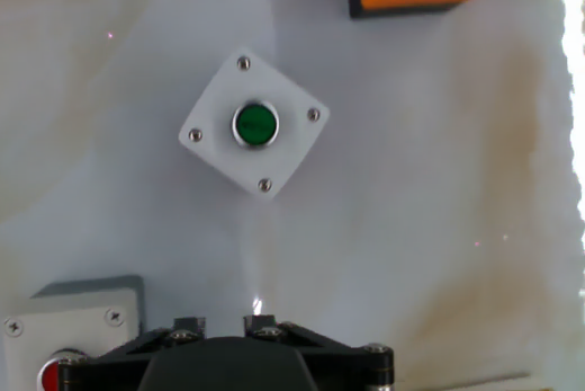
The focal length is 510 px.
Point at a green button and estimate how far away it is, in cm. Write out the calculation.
Position in the image: (255, 118)
Edge pixels: (234, 125), (277, 125)
Size in the image = 277 - 234 = 43 px
True size ≈ 2.5 cm
Depth = focal length × true size / size in the image = 510 × 2.5 / 43 = 29.7 cm
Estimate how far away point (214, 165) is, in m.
0.315
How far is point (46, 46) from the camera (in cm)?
37.6
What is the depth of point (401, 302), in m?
0.402
